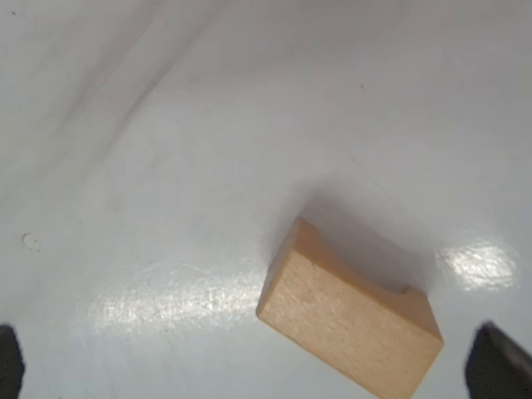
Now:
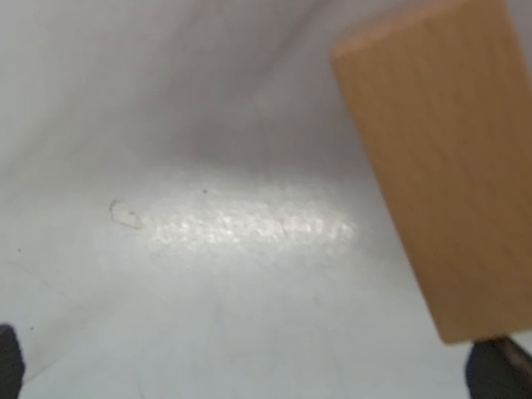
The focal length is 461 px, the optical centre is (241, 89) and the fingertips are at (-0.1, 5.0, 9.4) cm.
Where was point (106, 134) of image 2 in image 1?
[20, 189]
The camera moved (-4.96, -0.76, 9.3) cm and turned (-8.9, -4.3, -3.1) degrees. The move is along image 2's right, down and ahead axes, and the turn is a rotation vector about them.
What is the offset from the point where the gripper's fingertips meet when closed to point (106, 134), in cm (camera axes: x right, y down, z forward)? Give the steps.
Same point in image 1: (20, 189)
Lens distortion: small
With the camera's turn undone = (20, 189) rotated by (8.9, 4.3, 3.1) degrees = (62, 103)
Parallax in x = 62 - 106 = -44 px
Pixels from centre = 62 - 241 = -179 px
Depth = (focal length * move right - pixels from centre * move ahead) / parallax = (461 * (-4.96) - (-179) * 9.3) / (-44) = (-2286.56 - (-1664.7)) / (-44) = -621.86 / (-44) = 14.1 cm
Right of the camera = (x - centre x) * depth / focal length = (106 - 241) * 14.1 / 461 = -4.1 cm
Down from the camera = (y - centre y) * depth / focal length = (134 - 89) * 14.1 / 461 = 1.4 cm
Offset = (right, down, depth) - fingertips = (-4.1, 1.4, 14.1) - (-0.1, 5.0, 9.4) = (-4.0, -3.6, 4.7) cm
Would closing now pinch that exact spot? no
